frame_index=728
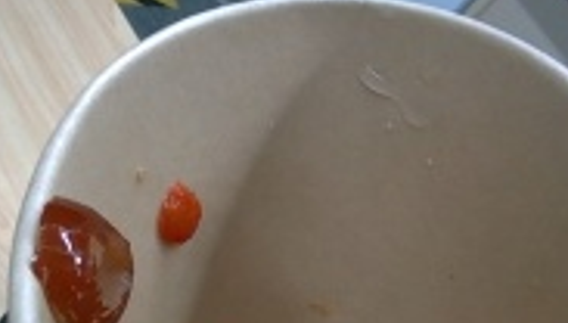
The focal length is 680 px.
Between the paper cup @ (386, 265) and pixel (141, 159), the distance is 7 centimeters.
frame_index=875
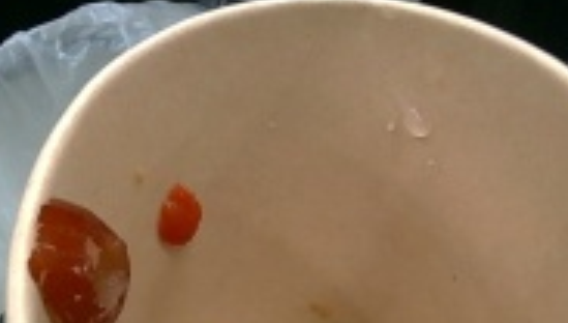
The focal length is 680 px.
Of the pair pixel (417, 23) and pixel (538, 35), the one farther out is pixel (538, 35).
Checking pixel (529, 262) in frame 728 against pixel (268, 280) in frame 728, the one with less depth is pixel (529, 262) in frame 728.
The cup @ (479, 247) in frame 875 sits 13 centimeters from the camera.
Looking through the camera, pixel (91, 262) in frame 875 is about 8 centimeters away.
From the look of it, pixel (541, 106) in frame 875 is 10 centimeters from the camera.
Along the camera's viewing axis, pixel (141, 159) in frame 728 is 10 centimeters out.
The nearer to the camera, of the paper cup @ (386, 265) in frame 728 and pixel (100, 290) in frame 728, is pixel (100, 290) in frame 728.
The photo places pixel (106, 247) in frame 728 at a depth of 8 centimeters.
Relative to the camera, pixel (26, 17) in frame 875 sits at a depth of 120 centimeters.
